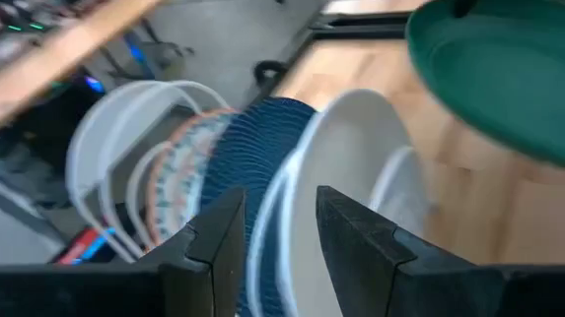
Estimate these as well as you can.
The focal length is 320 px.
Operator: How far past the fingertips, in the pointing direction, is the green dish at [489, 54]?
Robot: Roughly 9.1 inches ahead of the tips.
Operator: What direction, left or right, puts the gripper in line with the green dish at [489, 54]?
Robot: I'd say right.
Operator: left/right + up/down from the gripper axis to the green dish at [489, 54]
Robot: You'd move 8.9 inches to the right and 1.2 inches up.
